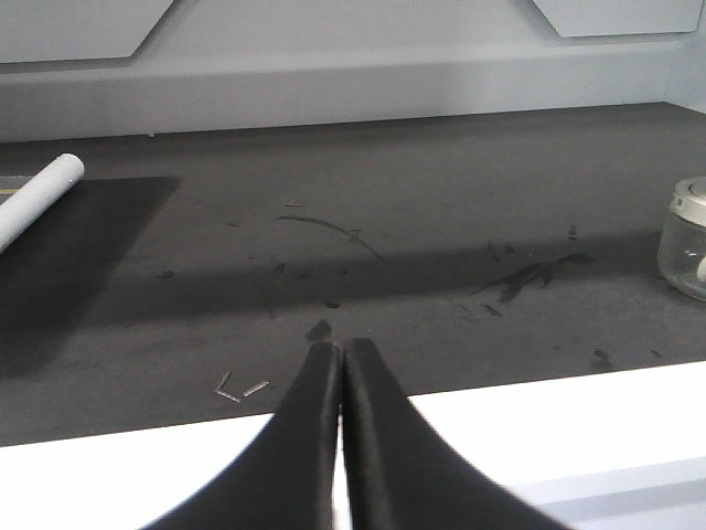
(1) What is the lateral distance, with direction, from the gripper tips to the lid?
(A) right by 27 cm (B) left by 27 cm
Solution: A
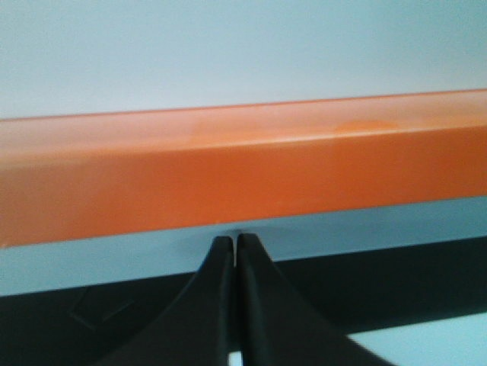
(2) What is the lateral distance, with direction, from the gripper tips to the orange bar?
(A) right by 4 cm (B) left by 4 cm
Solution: B
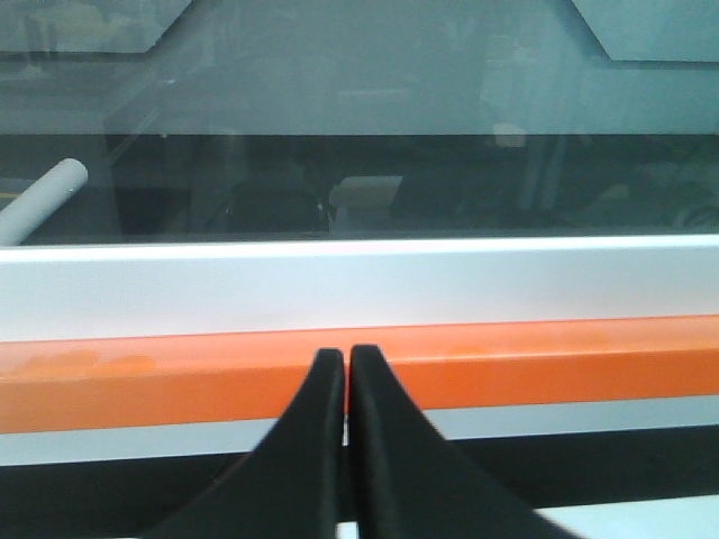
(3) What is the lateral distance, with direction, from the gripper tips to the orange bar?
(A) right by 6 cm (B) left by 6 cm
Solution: B
